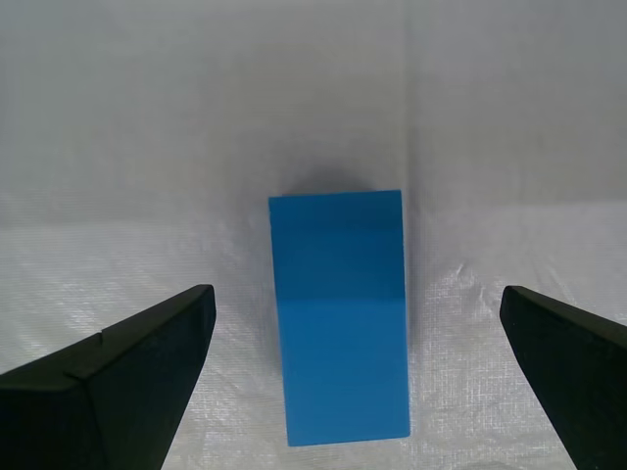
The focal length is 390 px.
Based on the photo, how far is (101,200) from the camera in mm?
152

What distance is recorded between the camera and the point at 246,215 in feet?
0.514

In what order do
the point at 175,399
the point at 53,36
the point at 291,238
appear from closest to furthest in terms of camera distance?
1. the point at 175,399
2. the point at 291,238
3. the point at 53,36

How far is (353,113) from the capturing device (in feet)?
0.505

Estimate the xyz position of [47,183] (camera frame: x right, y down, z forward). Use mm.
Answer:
(-108, -22, 150)

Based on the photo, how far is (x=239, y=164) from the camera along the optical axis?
154mm

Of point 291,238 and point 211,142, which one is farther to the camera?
point 211,142

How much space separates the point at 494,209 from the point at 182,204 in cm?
12.8

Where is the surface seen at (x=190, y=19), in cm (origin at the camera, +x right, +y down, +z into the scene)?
(-5.1, -8.5, 14.7)

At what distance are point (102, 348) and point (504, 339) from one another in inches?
6.12

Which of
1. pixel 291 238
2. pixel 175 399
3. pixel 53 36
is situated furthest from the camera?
pixel 53 36

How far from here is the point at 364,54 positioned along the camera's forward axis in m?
0.151

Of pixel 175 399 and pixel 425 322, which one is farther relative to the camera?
pixel 425 322

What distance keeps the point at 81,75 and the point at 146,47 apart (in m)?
0.027

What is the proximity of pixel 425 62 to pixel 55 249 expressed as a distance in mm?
166

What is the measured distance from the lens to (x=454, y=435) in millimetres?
168

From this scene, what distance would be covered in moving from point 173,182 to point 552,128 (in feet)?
0.510

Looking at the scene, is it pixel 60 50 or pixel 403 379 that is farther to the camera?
pixel 60 50

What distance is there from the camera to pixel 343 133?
0.155 meters

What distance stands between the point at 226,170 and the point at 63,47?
3.04 inches

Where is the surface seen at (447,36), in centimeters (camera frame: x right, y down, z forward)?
(5.0, -8.0, 15.1)

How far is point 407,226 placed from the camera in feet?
0.522

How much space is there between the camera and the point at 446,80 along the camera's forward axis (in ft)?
0.504
